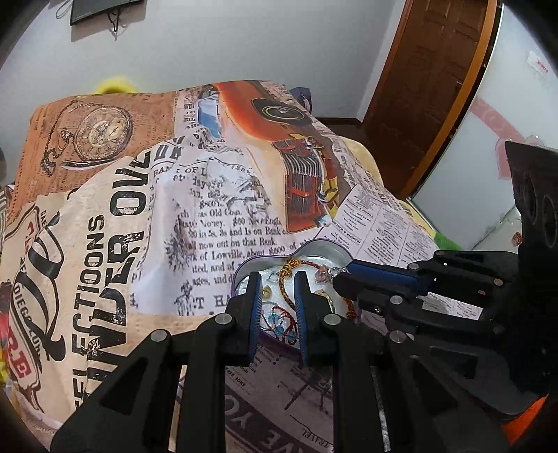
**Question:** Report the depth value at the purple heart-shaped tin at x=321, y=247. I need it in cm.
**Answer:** I'd estimate 17.6cm.

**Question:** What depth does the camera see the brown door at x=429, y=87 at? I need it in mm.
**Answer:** 1107mm.

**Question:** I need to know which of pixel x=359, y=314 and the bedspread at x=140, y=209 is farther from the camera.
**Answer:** The bedspread at x=140, y=209 lies farther out.

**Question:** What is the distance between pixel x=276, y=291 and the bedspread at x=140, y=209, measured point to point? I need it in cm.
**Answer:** About 14.9cm.

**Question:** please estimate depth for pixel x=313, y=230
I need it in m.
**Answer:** 0.223m from the camera.

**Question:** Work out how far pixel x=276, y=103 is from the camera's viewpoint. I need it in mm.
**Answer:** About 504mm.

